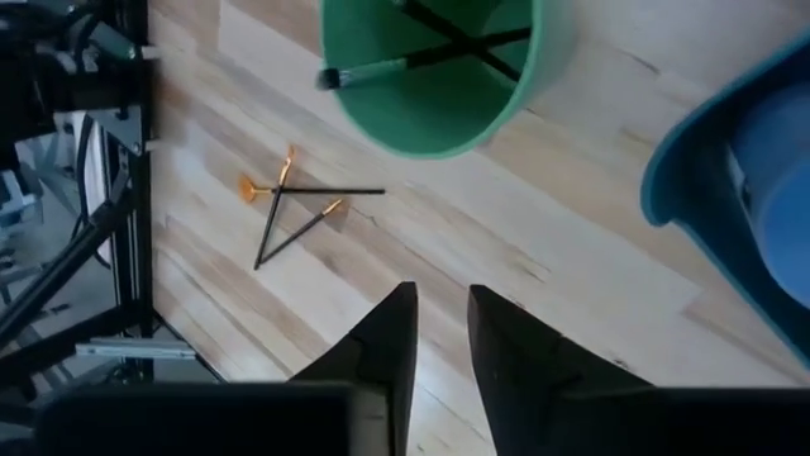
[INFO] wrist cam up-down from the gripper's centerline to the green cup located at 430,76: 56 millimeters up.
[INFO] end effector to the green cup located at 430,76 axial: 108 millimeters.
